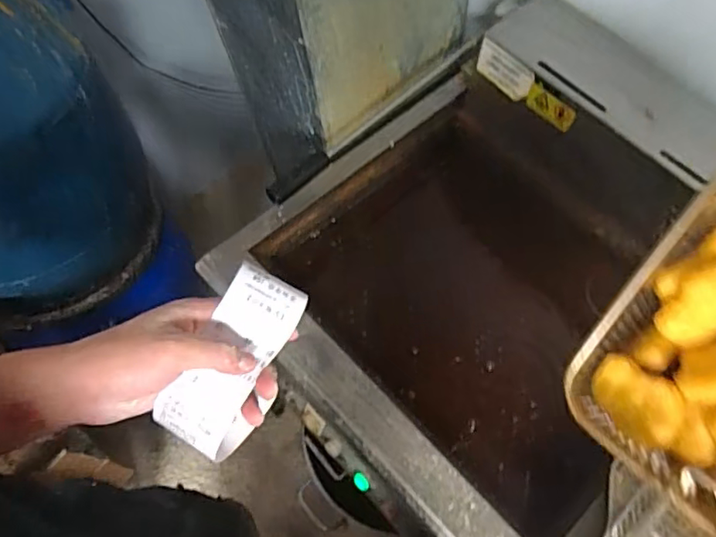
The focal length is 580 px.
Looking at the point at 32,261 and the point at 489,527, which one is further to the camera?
the point at 32,261

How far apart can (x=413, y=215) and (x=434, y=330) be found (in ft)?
0.709

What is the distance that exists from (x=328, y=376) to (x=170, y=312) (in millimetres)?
312

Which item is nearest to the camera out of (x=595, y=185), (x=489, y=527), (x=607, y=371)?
(x=607, y=371)

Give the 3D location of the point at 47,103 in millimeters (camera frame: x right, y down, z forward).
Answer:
(-354, -188, 663)

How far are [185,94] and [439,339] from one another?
2.805ft

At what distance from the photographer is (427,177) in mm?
922

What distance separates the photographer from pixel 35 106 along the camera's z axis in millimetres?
653

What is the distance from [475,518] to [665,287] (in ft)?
1.228

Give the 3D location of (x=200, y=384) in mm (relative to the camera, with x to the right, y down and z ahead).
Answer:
(-114, 84, 420)

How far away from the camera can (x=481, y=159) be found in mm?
902

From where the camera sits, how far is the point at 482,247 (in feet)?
3.052

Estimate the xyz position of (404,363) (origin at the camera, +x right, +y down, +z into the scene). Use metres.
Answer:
(0.062, 0.128, 0.784)

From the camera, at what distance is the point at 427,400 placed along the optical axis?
76.3 centimetres

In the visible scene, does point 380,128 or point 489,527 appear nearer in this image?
point 489,527

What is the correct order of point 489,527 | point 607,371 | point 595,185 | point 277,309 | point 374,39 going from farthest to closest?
point 595,185
point 374,39
point 489,527
point 277,309
point 607,371

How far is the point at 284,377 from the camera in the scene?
1035mm

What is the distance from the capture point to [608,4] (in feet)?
3.101

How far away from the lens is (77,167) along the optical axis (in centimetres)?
72.9

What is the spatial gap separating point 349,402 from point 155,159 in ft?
3.523

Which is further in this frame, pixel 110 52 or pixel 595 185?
pixel 110 52

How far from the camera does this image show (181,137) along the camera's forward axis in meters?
1.434

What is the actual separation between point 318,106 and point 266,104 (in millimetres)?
172
